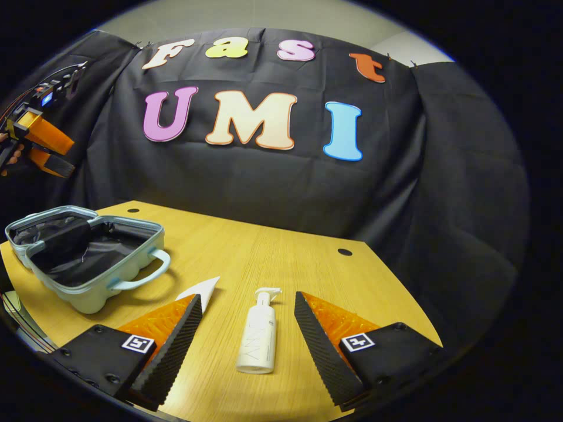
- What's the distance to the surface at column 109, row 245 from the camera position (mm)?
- Roughly 298 mm from the viewpoint.
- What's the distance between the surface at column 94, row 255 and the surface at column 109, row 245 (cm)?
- Close to 6.6 cm.
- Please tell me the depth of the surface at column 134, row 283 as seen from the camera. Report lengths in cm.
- It's about 20.9 cm away.
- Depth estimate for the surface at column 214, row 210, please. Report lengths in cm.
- Its depth is about 79.9 cm.
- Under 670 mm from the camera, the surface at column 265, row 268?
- yes
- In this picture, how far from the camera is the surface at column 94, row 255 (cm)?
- Around 23.4 cm.
